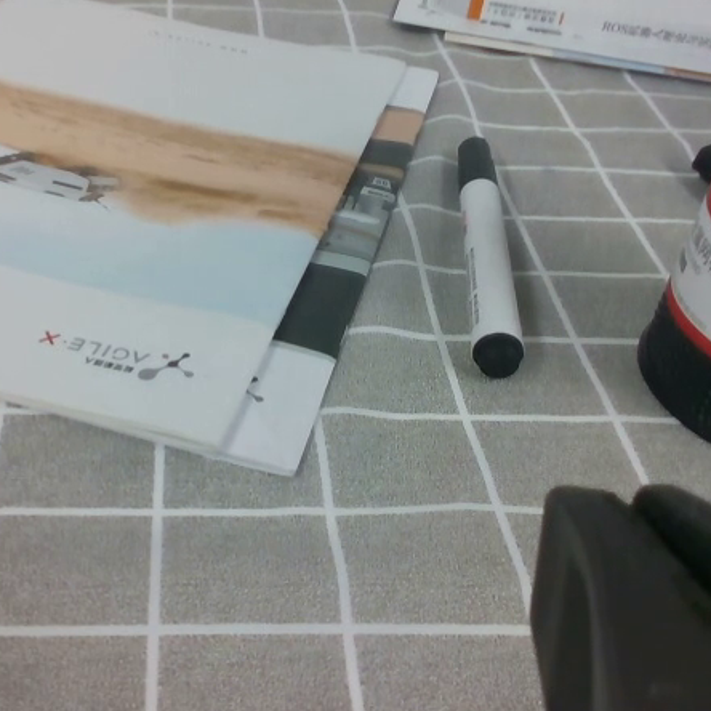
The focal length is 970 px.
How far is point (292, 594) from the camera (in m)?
0.244
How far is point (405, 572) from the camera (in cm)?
24.9
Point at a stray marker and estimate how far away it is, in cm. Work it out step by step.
Position in the image: (486, 263)
Opposite edges: (467, 259), (508, 256)
Size in the image = sqrt((508 - 467)^2 + (259 - 256)^2) = 41 px
Real size: about 1.4 cm
Distance from the camera = focal length * real size / size in the image = 970 * 1.4 / 41 = 33.1 cm
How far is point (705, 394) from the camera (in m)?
0.282
